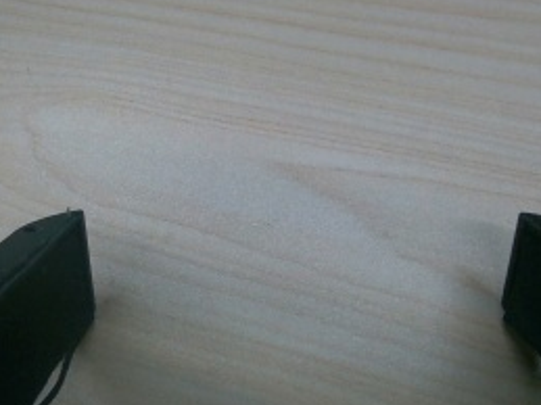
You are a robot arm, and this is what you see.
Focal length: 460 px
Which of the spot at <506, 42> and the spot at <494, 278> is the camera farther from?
the spot at <506, 42>
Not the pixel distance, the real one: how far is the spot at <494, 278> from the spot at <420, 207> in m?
0.026 metres
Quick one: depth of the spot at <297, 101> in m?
0.142 metres
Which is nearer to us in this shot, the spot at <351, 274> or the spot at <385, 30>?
the spot at <351, 274>
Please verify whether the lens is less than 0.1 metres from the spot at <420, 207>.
nope
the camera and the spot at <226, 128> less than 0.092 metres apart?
nope
